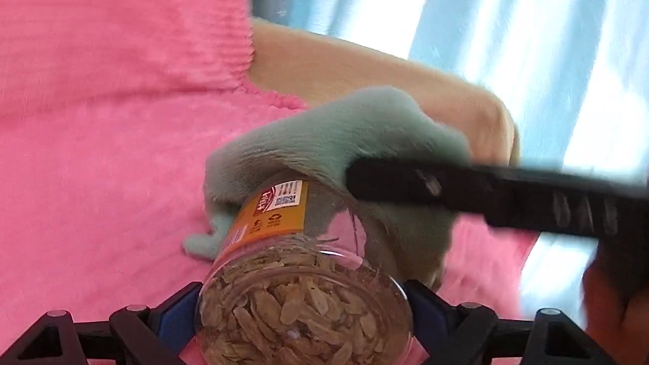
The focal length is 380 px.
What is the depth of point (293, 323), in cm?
11.4
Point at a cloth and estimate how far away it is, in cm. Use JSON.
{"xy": [377, 121], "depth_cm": 16.7}
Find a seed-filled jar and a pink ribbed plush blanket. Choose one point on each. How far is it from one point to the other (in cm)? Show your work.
Seed-filled jar: at (303, 304), depth: about 11.3 cm
Pink ribbed plush blanket: at (82, 52), depth: about 34.7 cm
Gap across the image: about 33.1 cm
Depth gap = 34.7 - 11.3 = 23.4 cm
Total distance = sqrt(gap across the image^2 + depth gap^2) = sqrt(33.1^2 + 23.4^2) = 40.5 cm
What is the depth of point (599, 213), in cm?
9.0
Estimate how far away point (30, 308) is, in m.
0.147
